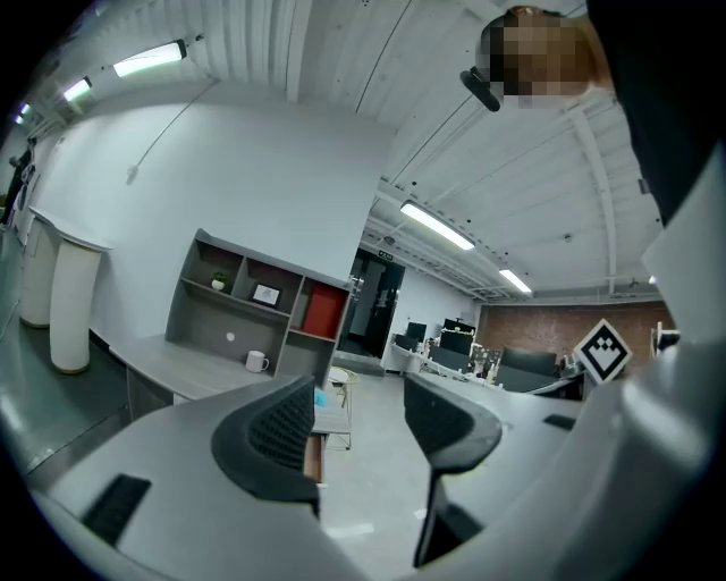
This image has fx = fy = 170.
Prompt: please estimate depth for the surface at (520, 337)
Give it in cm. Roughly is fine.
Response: roughly 371 centimetres

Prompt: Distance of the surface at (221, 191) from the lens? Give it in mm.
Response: roughly 818 millimetres

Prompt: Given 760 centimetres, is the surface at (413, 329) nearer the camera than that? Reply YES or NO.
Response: YES

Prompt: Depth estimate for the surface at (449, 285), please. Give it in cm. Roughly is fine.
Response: roughly 479 centimetres

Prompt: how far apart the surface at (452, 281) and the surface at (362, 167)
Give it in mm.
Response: roughly 4171 millimetres

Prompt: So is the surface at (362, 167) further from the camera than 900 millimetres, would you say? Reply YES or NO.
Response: YES

